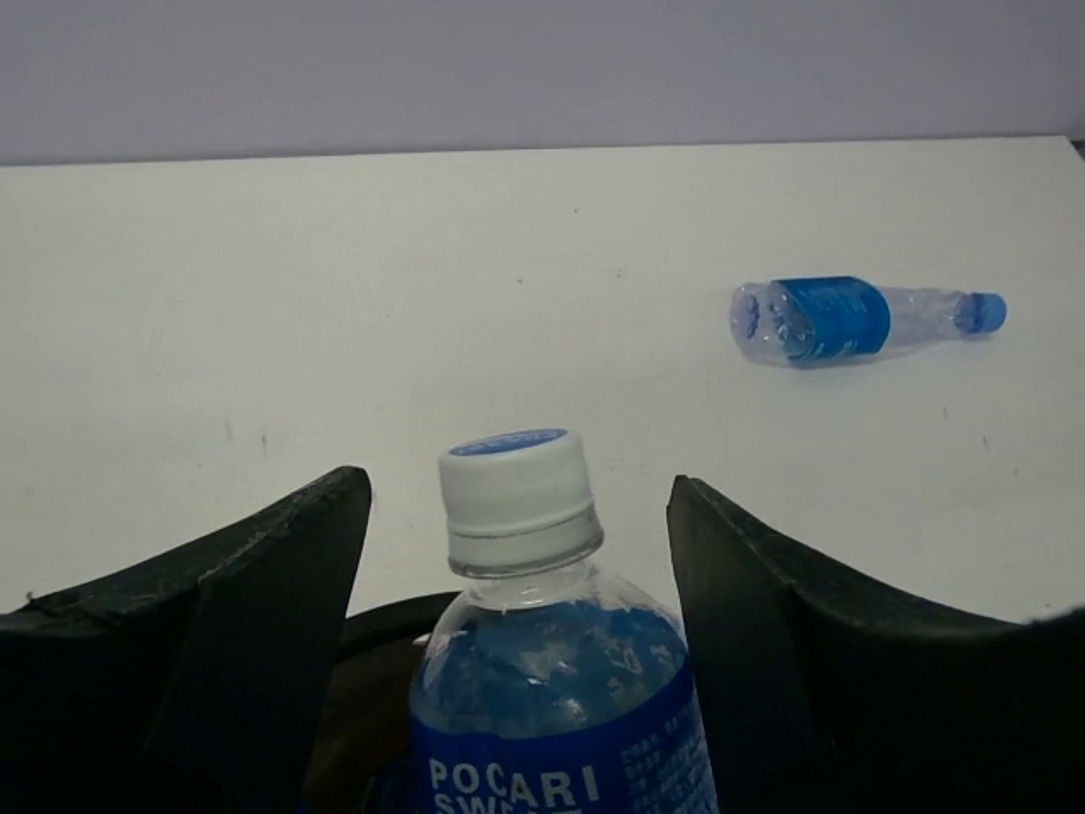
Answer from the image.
Of the bottle at (811, 321) and the cap at (517, 490), the camera is farther from the bottle.
Edge to edge, the bottle at (811, 321) spans 54 millimeters.
The real-world length of the bottle at (811, 321) comes to approximately 224 millimeters.
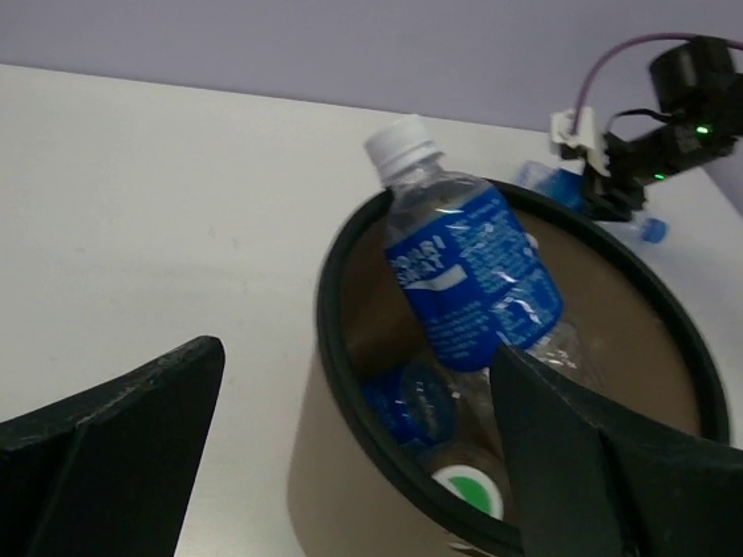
Edge to edge, the cap at (400, 143) spans 28 millimeters.
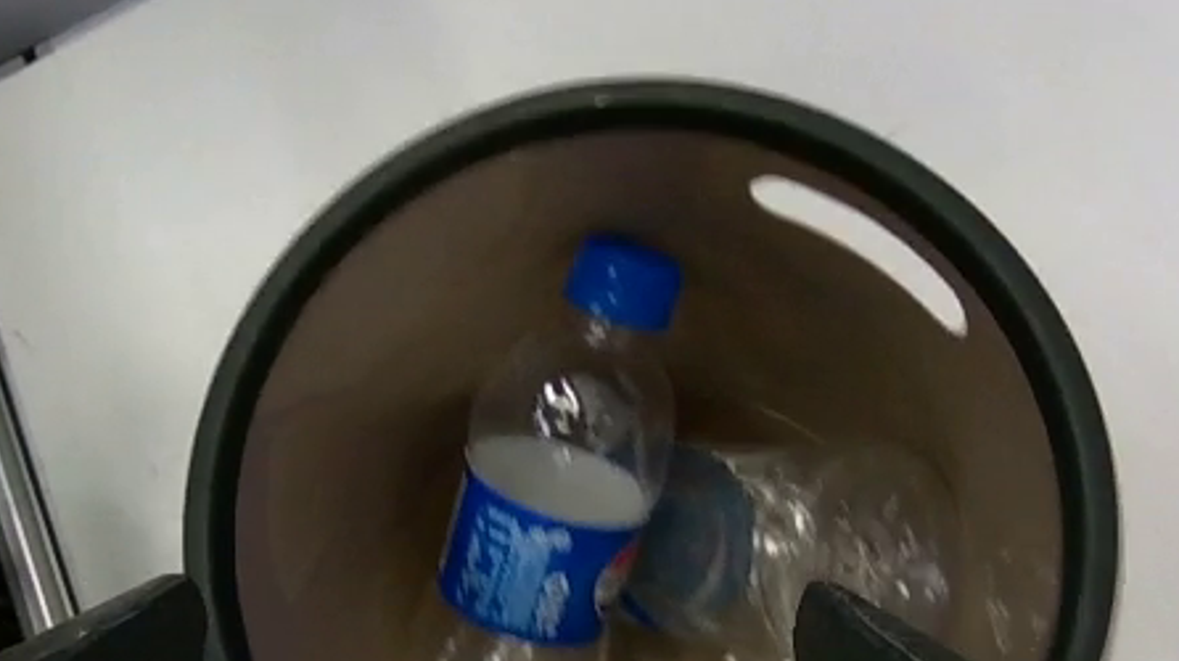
Edge to edge, the blue cap at (625, 281) spans 30 millimeters.
